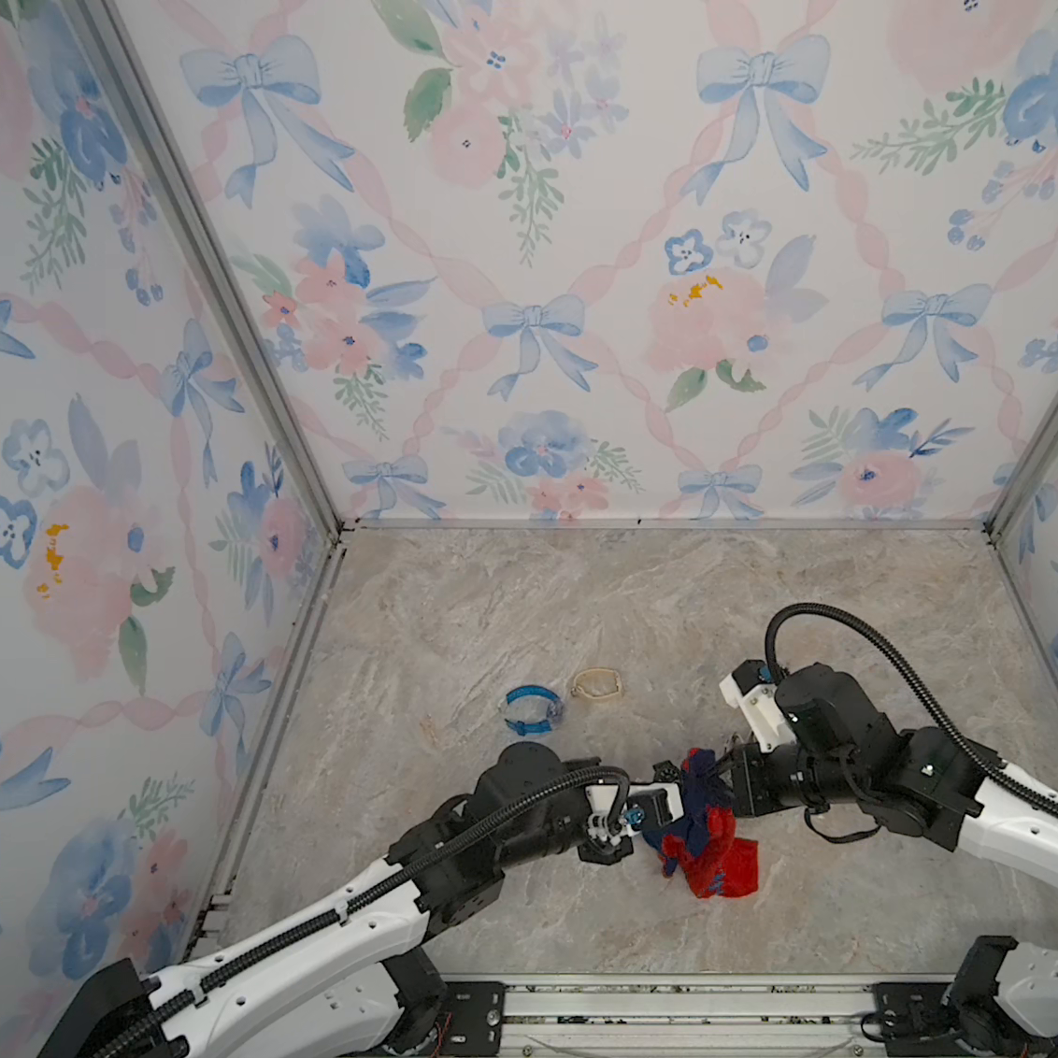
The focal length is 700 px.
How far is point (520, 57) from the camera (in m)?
0.756
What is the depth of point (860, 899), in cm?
84.5
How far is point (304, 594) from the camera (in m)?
1.196
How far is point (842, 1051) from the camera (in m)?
0.748
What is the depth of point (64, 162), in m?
0.675
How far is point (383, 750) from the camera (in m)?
0.964
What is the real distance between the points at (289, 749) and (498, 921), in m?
0.390
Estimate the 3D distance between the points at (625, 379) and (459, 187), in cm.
33.9
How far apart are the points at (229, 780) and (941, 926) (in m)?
0.945
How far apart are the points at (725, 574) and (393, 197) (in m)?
0.716
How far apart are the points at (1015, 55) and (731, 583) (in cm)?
73.7
